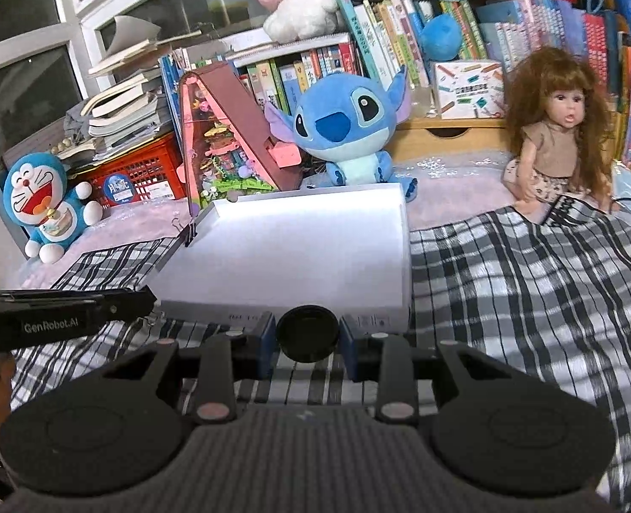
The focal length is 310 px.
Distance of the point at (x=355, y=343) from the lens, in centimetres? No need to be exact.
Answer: 10 centimetres
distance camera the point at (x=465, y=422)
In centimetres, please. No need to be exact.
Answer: 5 centimetres
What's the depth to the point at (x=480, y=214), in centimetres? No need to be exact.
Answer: 36 centimetres
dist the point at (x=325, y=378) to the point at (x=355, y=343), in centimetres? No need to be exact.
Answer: 17 centimetres
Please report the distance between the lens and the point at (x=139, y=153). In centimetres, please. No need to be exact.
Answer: 54 centimetres
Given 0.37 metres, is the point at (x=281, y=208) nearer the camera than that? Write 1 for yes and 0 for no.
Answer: 0
